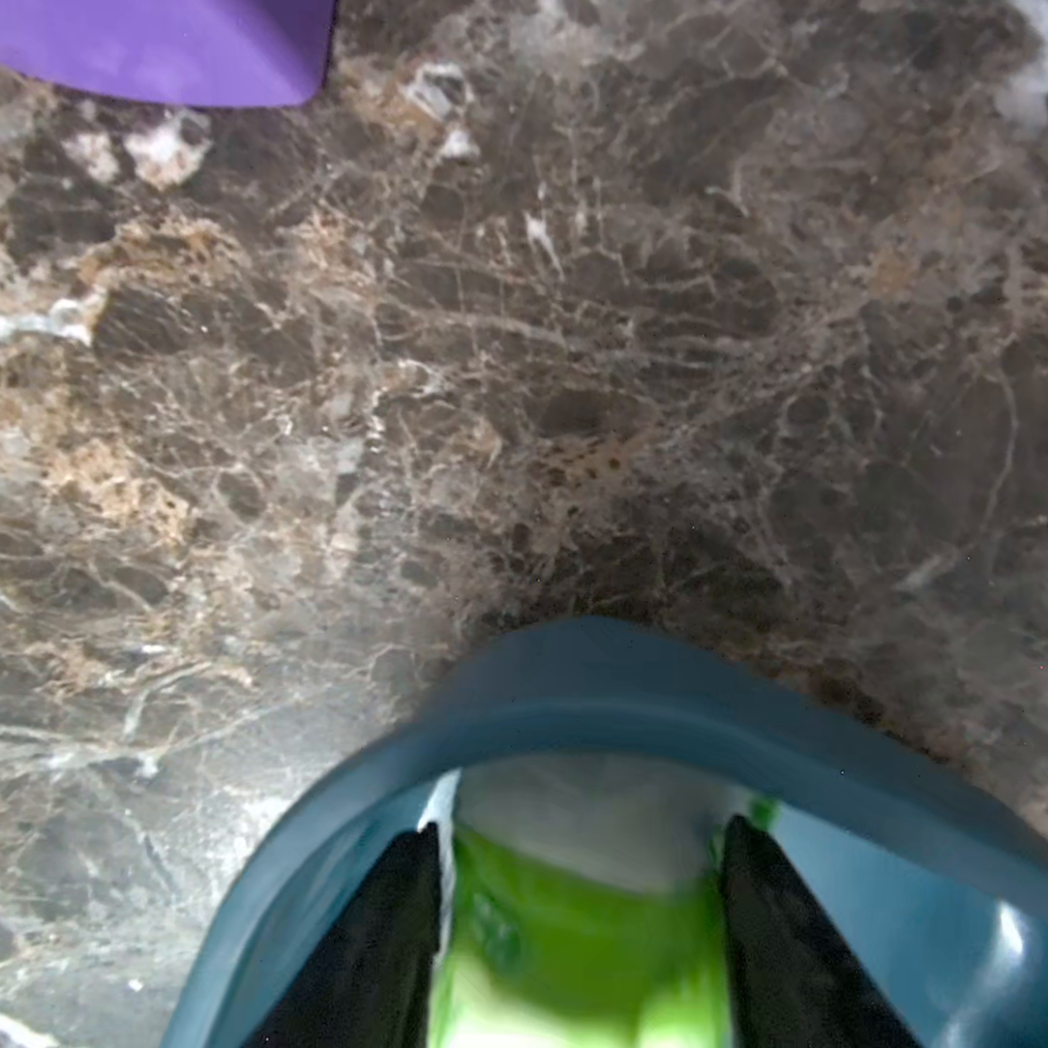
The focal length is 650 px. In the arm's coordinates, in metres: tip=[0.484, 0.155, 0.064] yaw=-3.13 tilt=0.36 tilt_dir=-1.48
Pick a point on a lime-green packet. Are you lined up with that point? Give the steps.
Lime-green packet: pixel (579, 932)
Going straight down, the gripper lands at: (576, 852)
Error right in the picture ≈ 0.001 m
Error up in the picture ≈ 0.002 m
Picture right, in the arm's axes = (cos(yaw), sin(yaw)) = (cos(-3.13), sin(-3.13)) = (-1.000, -0.012)
Picture up, in the arm's axes = (-sin(yaw), cos(yaw)) = (0.012, -1.000)
Move = error right × picture right + error up × picture up = 0.001 × (-1.000, -0.012) + 0.002 × (0.012, -1.000) = (-0.001, -0.002) m
New position = tip + move = (0.484, 0.155) + (-0.001, -0.002) = (0.483, 0.153) m
Length of the move = √((-0.001)² + (-0.002)²) = 0.002 m
Lined up (within 0.02 m)? 0.002 < 0.02, so yes
